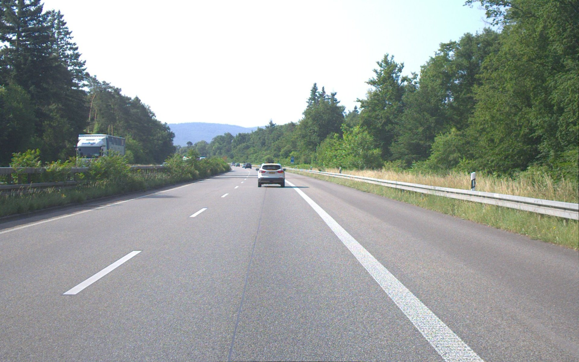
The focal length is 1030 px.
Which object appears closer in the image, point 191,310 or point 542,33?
point 191,310

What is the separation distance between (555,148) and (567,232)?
157 feet

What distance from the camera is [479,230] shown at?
23.0 metres

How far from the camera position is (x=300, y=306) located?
10.8 meters

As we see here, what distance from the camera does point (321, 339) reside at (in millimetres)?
8846

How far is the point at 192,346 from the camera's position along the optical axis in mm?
8440

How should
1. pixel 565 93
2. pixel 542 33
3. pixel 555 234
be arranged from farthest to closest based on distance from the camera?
pixel 542 33, pixel 565 93, pixel 555 234

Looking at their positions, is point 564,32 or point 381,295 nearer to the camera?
point 381,295

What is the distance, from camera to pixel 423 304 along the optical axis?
11.0 m

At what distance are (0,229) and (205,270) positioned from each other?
961cm

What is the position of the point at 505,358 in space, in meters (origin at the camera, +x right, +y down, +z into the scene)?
(1.70, 1.40, 8.05)

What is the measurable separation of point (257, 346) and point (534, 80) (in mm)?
63761

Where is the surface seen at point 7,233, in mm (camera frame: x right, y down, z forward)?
(-5858, 1155, 21608)

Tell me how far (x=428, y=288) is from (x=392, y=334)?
11.2ft

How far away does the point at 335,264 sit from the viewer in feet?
50.6

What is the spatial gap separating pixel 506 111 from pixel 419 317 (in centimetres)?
6096

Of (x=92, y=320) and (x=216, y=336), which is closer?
(x=216, y=336)

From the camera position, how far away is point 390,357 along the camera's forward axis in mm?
8082

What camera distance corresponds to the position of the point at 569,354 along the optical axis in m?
8.23

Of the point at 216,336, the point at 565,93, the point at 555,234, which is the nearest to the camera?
the point at 216,336

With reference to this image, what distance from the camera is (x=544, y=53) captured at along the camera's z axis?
65.6 meters

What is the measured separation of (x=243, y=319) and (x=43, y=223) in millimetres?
15924

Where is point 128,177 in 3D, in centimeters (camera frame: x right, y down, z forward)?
(-731, 2, 4747)
